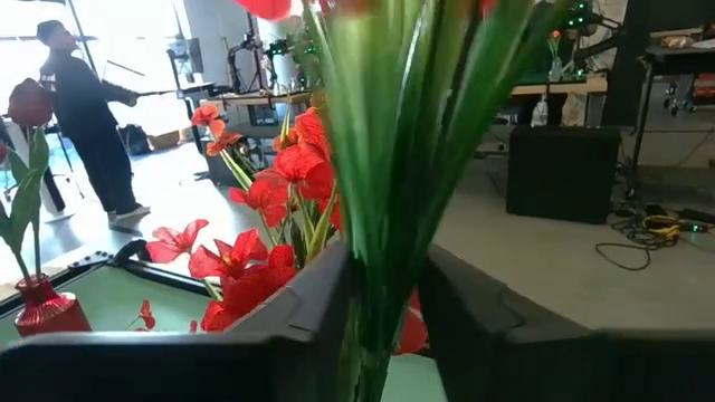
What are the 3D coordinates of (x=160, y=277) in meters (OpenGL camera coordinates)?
(-0.338, -0.134, -0.622)

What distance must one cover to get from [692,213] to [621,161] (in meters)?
0.628

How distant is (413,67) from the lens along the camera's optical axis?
7.3 centimetres

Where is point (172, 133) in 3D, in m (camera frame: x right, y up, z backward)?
(-2.075, 0.744, -4.082)

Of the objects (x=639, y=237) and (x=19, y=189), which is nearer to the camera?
(x=19, y=189)

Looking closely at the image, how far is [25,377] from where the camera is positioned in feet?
0.112

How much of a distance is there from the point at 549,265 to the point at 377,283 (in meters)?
2.293

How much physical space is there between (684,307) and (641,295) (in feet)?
0.508

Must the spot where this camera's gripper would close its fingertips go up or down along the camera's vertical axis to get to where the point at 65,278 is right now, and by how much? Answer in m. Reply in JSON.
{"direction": "down", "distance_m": 0.123}

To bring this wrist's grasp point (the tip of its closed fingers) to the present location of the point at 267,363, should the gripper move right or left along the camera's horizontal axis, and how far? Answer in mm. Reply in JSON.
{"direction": "left", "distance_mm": 19}

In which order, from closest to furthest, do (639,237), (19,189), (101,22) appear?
(19,189) < (639,237) < (101,22)

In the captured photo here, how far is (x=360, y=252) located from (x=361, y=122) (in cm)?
3.2

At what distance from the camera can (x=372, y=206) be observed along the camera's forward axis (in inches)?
3.28

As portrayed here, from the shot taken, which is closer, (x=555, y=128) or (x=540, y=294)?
(x=540, y=294)

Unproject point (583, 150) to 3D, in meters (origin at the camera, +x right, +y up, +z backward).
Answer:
(1.448, 0.314, -2.302)

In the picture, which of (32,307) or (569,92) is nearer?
(32,307)

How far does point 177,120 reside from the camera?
408.4 centimetres

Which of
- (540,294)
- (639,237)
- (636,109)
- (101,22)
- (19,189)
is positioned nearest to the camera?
(19,189)

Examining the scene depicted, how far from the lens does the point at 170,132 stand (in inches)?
159.92

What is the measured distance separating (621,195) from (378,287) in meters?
3.357

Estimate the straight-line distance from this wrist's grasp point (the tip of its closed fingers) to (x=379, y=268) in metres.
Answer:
0.021

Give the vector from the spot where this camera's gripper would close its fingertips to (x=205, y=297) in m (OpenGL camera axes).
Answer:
(-0.247, -0.135, -0.455)

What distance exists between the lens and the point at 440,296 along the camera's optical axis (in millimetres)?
84

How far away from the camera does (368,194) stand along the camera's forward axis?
0.272 ft

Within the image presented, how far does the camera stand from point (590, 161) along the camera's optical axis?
231.1 centimetres

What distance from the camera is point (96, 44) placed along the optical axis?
359.0 centimetres

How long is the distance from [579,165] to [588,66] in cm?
85.1
